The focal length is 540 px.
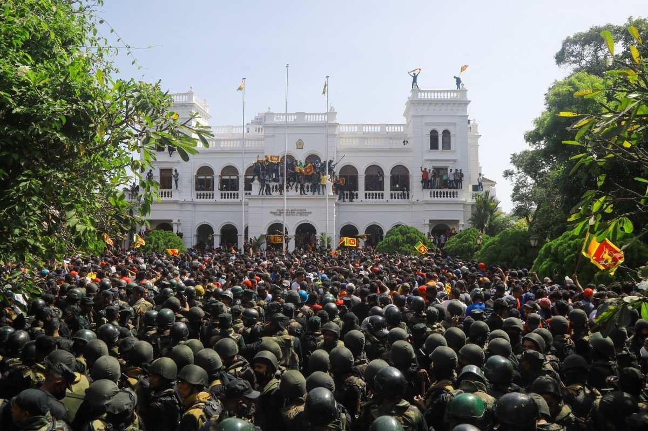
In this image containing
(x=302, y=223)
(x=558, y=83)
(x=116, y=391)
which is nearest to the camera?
(x=116, y=391)

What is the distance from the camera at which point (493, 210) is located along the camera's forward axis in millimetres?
29625

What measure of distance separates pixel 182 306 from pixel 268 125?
81.3ft

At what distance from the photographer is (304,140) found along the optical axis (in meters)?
31.6

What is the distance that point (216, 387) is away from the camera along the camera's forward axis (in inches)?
174

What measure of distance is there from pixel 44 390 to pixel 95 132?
2307 millimetres

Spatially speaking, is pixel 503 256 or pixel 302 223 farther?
pixel 302 223

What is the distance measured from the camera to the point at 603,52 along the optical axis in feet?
92.6

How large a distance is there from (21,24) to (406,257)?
584 inches

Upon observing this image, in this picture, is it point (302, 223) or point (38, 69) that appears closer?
point (38, 69)

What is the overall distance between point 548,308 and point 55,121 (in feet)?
20.6

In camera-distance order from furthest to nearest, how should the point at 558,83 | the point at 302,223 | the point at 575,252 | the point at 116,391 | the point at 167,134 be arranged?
the point at 302,223 → the point at 558,83 → the point at 575,252 → the point at 167,134 → the point at 116,391

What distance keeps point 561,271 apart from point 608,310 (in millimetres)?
8369

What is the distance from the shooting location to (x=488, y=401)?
3912mm

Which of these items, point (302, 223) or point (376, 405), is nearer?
point (376, 405)

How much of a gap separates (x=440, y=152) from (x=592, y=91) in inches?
1107

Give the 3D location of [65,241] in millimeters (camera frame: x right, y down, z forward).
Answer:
(-2769, 284, 5742)

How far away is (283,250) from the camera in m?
24.8

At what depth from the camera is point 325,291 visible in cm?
928

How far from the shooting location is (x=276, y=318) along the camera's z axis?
243 inches

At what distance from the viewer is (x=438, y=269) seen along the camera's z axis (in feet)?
41.8

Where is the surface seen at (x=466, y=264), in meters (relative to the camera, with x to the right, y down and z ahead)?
(4.41, 1.52, 16.59)

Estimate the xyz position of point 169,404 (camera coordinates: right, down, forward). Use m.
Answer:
(-1.17, 1.43, 4.05)
